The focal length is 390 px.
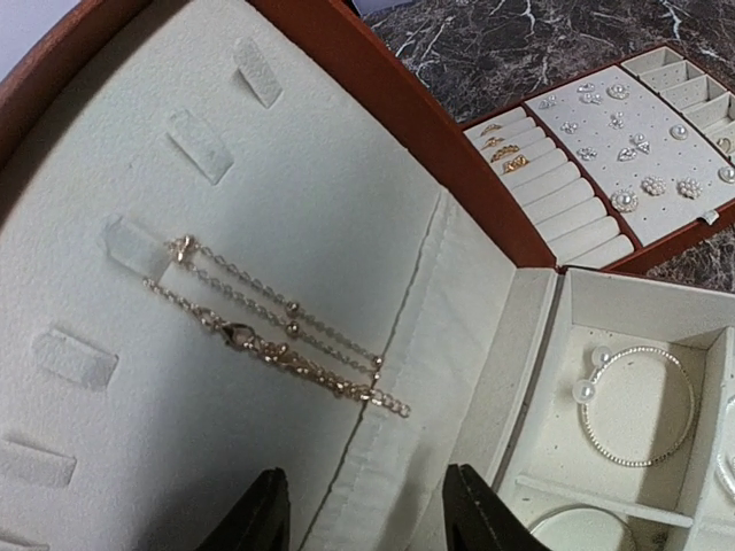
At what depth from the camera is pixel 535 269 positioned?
0.504 ft

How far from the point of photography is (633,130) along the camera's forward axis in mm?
197

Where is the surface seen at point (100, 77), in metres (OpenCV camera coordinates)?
(-0.051, -0.040, 0.060)

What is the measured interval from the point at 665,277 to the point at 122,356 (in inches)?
9.44

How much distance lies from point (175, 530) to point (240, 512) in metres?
0.022

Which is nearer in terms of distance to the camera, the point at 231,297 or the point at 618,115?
the point at 231,297

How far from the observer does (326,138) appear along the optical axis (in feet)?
0.330

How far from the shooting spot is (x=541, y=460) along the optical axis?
16.2 cm

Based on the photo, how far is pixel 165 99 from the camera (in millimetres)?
69

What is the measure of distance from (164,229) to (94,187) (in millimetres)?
17

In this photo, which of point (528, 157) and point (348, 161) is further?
point (528, 157)

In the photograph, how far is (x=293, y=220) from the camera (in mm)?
96

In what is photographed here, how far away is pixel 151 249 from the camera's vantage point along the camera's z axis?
0.238 ft

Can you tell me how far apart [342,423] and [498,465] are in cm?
6.5

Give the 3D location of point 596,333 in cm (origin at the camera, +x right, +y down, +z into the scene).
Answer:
(12.1, 2.9, 17.3)

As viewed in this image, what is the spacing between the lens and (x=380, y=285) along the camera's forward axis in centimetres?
11.4

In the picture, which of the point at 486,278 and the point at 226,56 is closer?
the point at 226,56
